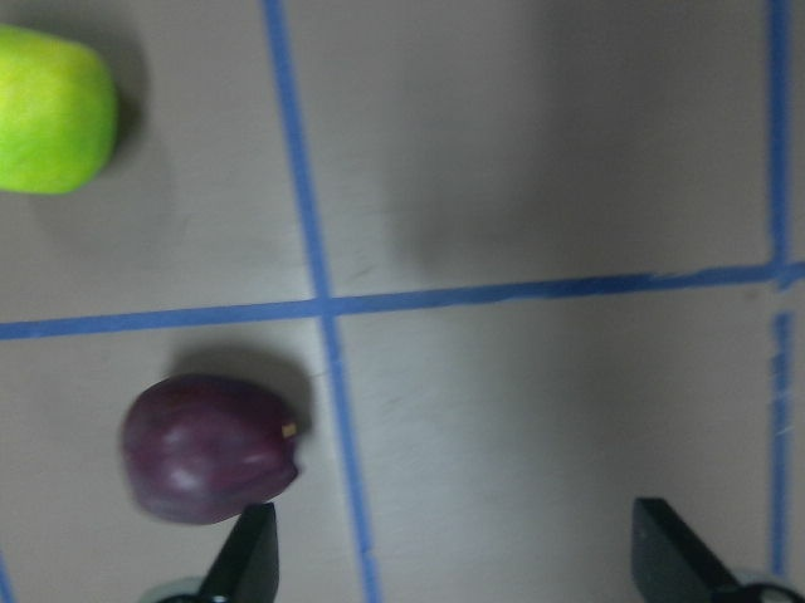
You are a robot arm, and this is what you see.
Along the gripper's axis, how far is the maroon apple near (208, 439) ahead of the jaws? Around 11.5 centimeters.
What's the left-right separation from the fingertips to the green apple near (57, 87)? 16.0 centimeters to the left.
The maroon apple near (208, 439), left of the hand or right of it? Left.
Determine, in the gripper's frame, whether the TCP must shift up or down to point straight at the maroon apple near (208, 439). Down.
